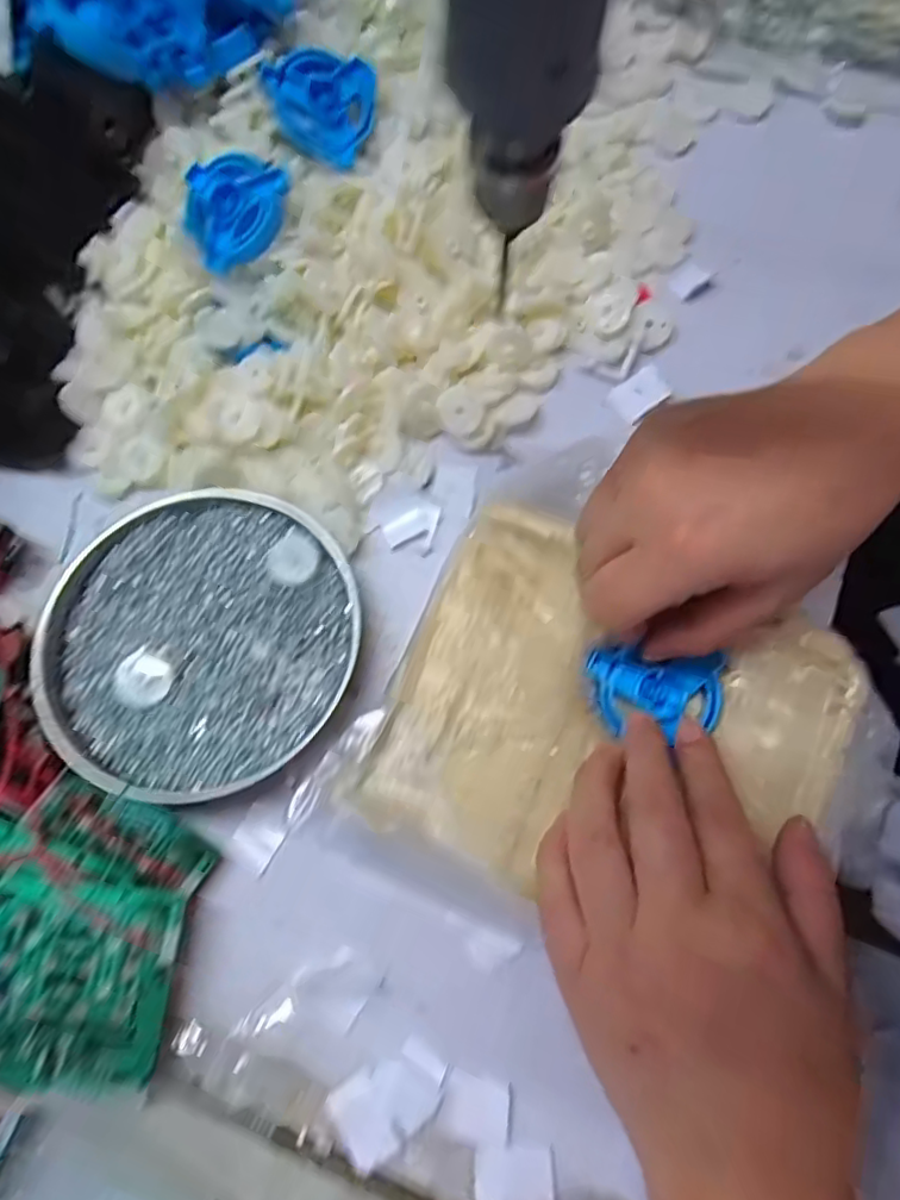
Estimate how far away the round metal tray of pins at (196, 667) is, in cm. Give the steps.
Edge pixels: (31, 646), (361, 646)
Physical size ≈ 14.6 cm
Size in pixels = 361 − 31 = 330 px
Focal length ≈ 690 px
Distance = focal length × physical size ÷ size in pixels = 690 × 14.6 ÷ 330 = 30.5 cm
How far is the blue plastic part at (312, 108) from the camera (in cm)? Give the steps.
Edge pixels: (322, 48), (322, 163)
Physical size ≈ 5.7 cm
Size in pixels = 163 − 48 = 115 px
Distance = focal length × physical size ÷ size in pixels = 690 × 5.7 ÷ 115 = 34.2 cm
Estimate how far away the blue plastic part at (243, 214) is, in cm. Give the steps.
Edge pixels: (222, 154), (222, 275)
Physical size ≈ 5.8 cm
Size in pixels = 275 − 154 = 121 px
Distance = focal length × physical size ÷ size in pixels = 690 × 5.8 ÷ 121 = 33.1 cm
